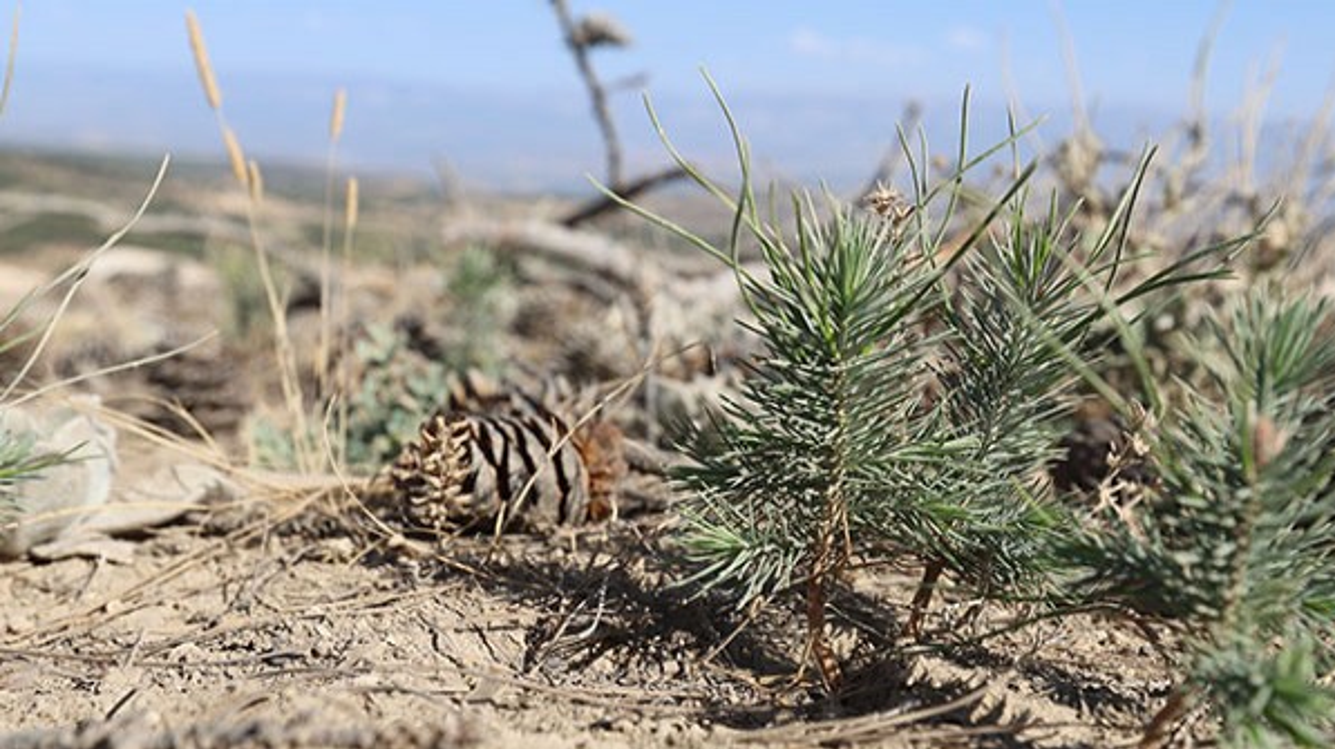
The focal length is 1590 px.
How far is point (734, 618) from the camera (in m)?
0.43
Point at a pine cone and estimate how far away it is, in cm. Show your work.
Position in the image: (506, 466)
Edges: (392, 468), (622, 463)
Size in pixels = √((622 − 392)² + (468 − 463)²) = 230 px
Actual size ≈ 7.3 cm
Depth = focal length × actual size / size in pixels = 1590 × 7.3 / 230 = 50.5 cm
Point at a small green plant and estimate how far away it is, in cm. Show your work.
Position in the image: (893, 396)
Edges: (750, 602), (1027, 173)
Size in pixels = √((1027 − 750)² + (602 − 173)²) = 511 px
Actual size ≈ 12.6 cm
Depth = focal length × actual size / size in pixels = 1590 × 12.6 / 511 = 39.2 cm
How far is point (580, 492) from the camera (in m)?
0.52
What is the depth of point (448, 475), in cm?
49.1
